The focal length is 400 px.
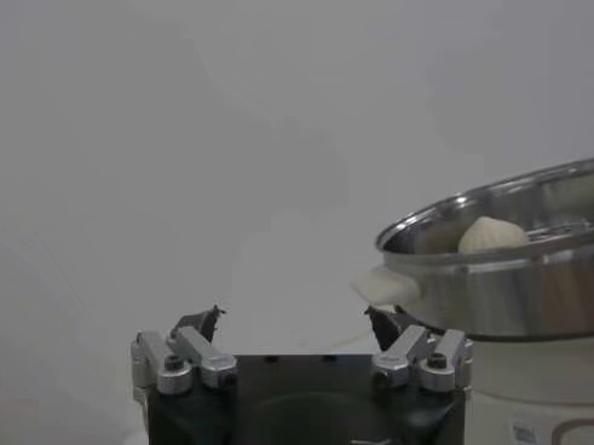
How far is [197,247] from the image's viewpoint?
0.630m

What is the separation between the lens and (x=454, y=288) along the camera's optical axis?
12.45 inches

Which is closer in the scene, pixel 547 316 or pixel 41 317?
pixel 547 316

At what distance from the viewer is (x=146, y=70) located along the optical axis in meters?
0.588

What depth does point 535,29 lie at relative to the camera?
0.727 m

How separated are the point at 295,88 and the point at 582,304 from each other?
492 millimetres

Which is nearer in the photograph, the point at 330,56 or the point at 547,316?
the point at 547,316

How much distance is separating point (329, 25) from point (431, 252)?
404 mm

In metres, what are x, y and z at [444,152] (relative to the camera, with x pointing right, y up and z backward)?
(0.256, 0.121, -0.709)

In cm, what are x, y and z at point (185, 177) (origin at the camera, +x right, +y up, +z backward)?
(-17.5, 7.1, -61.5)

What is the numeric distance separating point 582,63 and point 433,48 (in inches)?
11.62

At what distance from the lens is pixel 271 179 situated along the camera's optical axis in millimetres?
645

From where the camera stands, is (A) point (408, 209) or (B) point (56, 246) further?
(A) point (408, 209)

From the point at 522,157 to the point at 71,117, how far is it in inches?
30.01

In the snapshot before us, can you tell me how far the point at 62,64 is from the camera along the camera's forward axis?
56.2 cm

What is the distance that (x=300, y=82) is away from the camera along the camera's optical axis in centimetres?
64.2

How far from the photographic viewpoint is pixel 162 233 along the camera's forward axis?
2.021 ft
